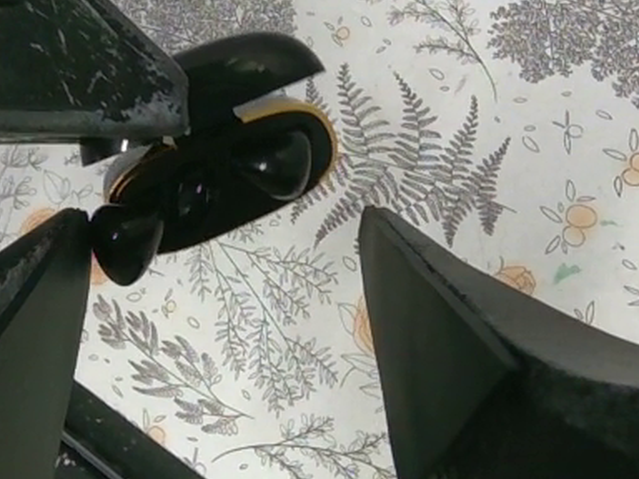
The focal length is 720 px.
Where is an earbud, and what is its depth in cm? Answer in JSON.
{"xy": [272, 158], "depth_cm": 15.3}
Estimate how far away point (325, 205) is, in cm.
37.8
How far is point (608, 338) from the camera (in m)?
0.082
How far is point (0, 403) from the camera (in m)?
0.092
